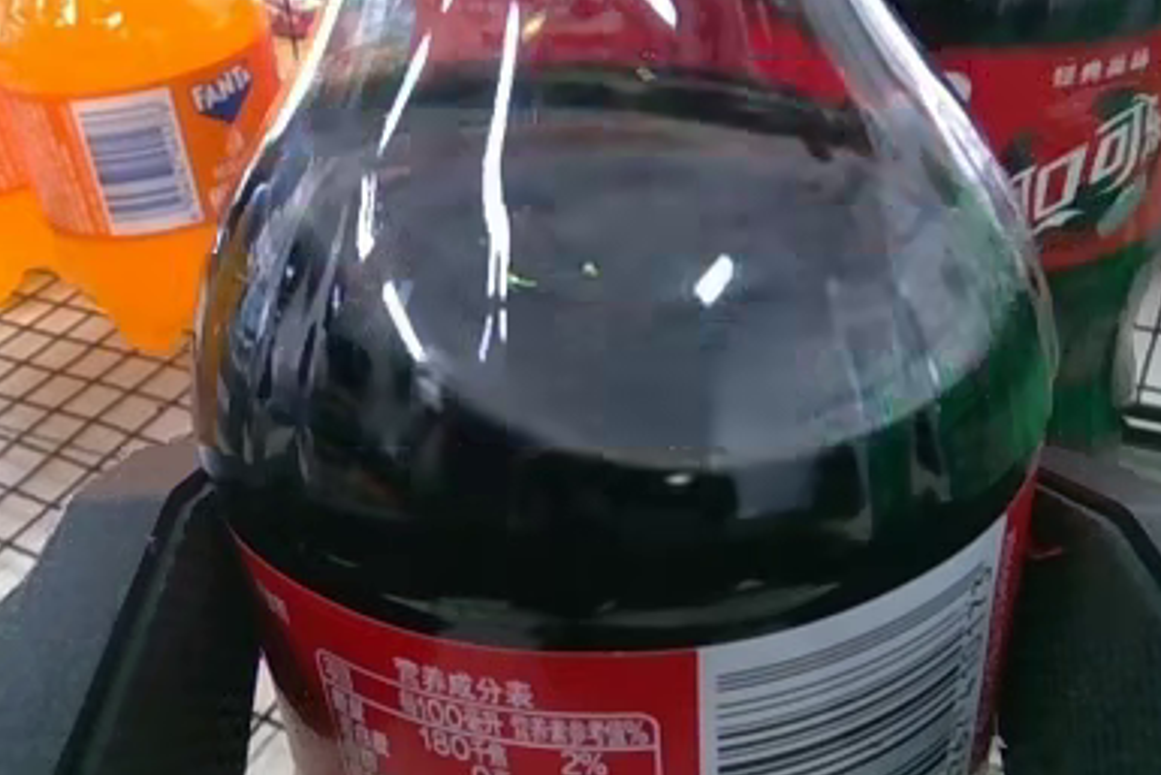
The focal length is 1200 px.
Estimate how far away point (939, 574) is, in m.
0.07
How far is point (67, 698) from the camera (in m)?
0.06
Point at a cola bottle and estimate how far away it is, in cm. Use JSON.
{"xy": [523, 655], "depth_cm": 6.4}
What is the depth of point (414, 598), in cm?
6.5
